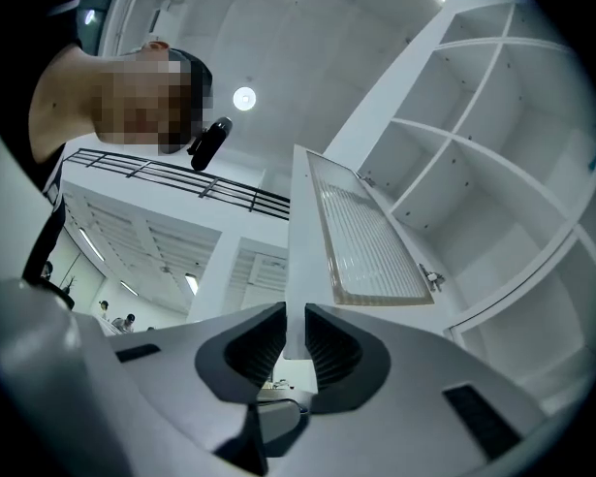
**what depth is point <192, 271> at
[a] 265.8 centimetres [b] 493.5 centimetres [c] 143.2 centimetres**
a

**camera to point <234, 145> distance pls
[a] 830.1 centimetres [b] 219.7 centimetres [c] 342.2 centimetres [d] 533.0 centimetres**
c

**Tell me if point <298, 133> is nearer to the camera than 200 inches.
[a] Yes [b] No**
a

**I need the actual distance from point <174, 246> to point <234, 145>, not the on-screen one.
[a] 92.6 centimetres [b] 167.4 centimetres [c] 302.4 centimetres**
c

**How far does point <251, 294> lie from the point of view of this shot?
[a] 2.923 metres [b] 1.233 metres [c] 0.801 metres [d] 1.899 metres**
a

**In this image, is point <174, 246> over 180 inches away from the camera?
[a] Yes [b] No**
b

